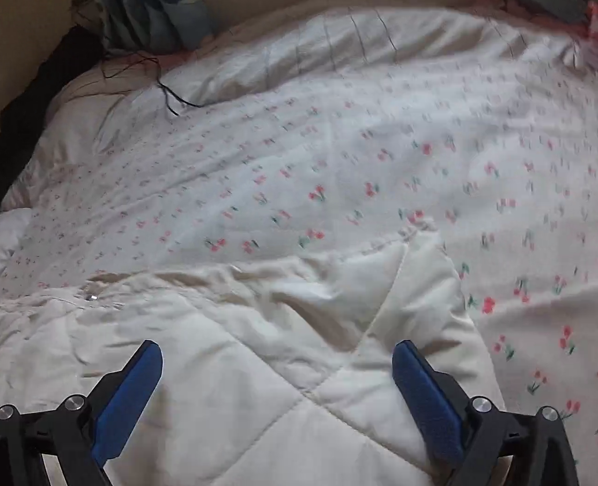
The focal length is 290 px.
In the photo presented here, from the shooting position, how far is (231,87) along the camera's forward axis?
1.452ft

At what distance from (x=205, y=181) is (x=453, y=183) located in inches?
10.47

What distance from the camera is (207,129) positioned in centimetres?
40.8

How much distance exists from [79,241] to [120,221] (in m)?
0.100

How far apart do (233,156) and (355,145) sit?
0.492ft

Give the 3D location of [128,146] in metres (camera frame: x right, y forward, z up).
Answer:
(-0.334, 0.472, 0.200)

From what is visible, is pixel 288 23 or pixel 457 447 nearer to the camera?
pixel 457 447

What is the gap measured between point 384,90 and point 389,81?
31 mm

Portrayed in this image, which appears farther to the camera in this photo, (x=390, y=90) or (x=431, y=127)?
(x=390, y=90)

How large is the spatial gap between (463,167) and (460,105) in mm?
122

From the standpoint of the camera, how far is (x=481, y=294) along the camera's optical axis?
154mm

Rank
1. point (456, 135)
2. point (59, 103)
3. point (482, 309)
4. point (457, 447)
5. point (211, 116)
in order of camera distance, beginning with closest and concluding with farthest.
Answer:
point (457, 447) → point (482, 309) → point (456, 135) → point (211, 116) → point (59, 103)

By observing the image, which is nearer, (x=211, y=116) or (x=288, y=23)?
(x=211, y=116)

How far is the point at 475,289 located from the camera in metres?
0.158

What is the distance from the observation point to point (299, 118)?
0.343 meters

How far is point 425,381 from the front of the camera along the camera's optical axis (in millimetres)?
88

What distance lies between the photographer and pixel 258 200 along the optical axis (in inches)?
10.32

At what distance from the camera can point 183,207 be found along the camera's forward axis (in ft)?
0.994

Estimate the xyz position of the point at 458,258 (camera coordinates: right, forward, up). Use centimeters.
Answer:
(11.1, 17.6, -0.9)

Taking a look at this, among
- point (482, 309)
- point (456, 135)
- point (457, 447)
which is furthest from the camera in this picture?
point (456, 135)

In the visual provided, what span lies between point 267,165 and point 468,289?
8.96 inches

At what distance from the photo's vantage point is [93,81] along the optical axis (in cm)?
54.1

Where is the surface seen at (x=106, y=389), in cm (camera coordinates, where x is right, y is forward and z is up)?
(-6.3, 6.8, -4.8)
